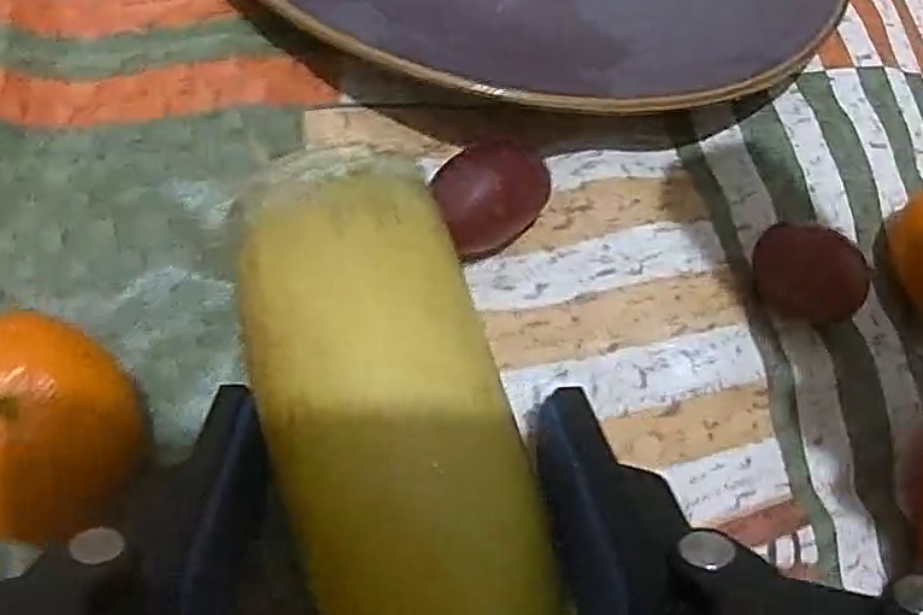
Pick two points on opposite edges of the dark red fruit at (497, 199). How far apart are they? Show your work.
Real size: about 1.9 cm
Edge pixels: (475, 145), (514, 241)
Size in the image = sqrt((514 - 475)^2 + (241 - 145)^2) = 104 px
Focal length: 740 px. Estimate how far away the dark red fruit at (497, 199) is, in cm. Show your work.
Distance from the camera = focal length * real size / size in the image = 740 * 1.9 / 104 = 13.5 cm
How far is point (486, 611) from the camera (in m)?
0.084
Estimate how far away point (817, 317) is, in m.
0.134
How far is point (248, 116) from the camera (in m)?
0.151
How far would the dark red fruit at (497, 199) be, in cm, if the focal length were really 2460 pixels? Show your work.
Distance from the camera = focal length * real size / size in the image = 2460 * 1.9 / 104 = 44.9 cm
